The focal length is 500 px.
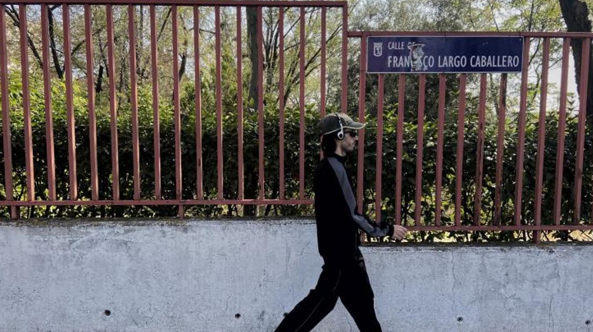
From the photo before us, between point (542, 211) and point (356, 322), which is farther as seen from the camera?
point (542, 211)

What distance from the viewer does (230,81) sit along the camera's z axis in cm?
679

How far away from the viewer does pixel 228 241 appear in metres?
3.79

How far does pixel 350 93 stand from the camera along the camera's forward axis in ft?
59.4

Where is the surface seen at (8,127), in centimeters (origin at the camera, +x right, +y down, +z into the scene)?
(-219, -29, 377)

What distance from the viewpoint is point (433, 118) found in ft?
17.2

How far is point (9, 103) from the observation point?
4.00 meters

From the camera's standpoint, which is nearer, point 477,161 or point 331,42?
point 477,161

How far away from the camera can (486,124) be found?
13.7ft

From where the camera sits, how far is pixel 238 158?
12.5 feet

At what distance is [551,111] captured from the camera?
4179mm

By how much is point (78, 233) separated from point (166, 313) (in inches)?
35.8

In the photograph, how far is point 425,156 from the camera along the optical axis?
391 cm

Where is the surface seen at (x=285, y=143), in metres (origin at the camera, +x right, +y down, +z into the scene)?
(-0.09, -0.17, 3.88)

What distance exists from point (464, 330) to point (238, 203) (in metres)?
2.02

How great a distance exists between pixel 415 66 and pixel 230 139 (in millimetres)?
1520

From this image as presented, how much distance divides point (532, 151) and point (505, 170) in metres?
0.28

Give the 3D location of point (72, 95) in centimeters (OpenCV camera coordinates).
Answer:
(-173, -54, 384)

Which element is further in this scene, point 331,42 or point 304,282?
point 331,42

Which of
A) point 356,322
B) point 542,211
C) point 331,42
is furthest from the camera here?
point 331,42

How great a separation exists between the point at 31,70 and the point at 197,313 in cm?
1335

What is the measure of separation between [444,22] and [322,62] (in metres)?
24.0

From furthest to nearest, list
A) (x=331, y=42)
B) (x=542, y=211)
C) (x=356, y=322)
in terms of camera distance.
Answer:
(x=331, y=42) > (x=542, y=211) > (x=356, y=322)
